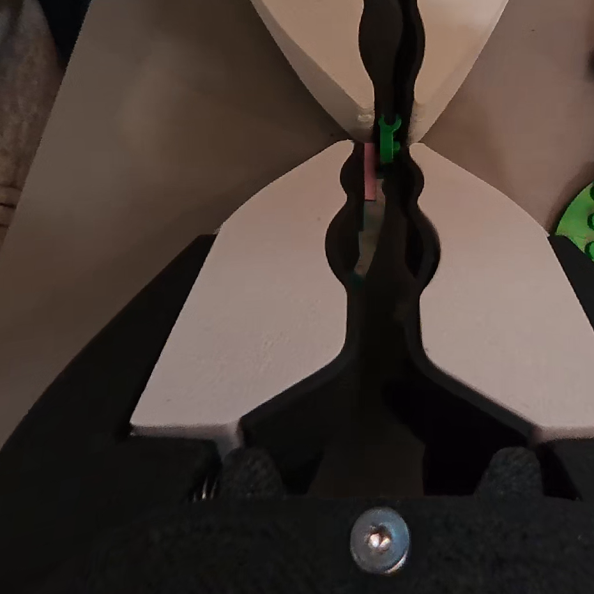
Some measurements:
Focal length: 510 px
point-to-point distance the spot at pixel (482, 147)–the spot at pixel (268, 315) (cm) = 8.8
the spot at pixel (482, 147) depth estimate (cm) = 13.5
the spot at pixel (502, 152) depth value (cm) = 13.4
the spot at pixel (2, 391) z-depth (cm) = 16.3
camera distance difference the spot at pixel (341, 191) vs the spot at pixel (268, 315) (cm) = 2.1
